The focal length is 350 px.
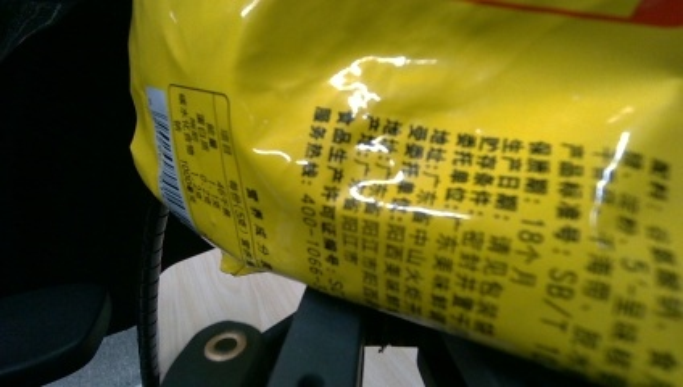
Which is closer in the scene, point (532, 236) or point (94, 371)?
point (532, 236)

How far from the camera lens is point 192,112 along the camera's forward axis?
64 millimetres

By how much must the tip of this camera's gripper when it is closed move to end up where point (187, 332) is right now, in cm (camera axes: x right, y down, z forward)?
(-12.7, 10.1, 15.7)

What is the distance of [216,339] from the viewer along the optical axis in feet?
0.206

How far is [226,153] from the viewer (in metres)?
0.063

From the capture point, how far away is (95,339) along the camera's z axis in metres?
0.233

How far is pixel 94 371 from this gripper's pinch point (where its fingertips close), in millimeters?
1387

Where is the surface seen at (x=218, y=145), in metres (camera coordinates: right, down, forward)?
(-0.022, -0.009, 0.064)

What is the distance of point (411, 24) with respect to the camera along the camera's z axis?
0.176ft

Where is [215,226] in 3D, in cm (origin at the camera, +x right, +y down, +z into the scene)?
(-2.6, 0.7, 7.1)

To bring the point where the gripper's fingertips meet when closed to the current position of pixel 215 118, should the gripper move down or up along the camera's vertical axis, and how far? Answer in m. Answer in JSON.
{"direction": "up", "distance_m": 0.020}

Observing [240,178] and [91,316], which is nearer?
[240,178]

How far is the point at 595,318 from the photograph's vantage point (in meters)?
0.045

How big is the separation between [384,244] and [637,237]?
0.033 metres

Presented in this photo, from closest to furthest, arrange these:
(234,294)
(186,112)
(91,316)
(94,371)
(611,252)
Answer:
(611,252)
(186,112)
(91,316)
(234,294)
(94,371)

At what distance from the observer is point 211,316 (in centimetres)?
28.1

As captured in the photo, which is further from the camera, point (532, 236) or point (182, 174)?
point (182, 174)

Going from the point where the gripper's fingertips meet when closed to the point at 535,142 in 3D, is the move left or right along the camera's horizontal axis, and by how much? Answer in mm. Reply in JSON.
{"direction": "right", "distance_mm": 19}

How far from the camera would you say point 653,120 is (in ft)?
0.149

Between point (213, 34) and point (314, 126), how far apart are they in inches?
0.94

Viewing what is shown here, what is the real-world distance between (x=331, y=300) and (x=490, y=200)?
1.38 inches

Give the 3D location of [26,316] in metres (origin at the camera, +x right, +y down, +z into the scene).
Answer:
(-0.209, 0.082, 0.231)

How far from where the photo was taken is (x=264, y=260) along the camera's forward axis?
0.223ft

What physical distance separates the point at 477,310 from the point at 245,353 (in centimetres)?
4.0

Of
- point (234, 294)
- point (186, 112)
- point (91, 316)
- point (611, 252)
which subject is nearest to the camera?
point (611, 252)

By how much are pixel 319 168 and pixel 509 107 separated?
0.030 meters
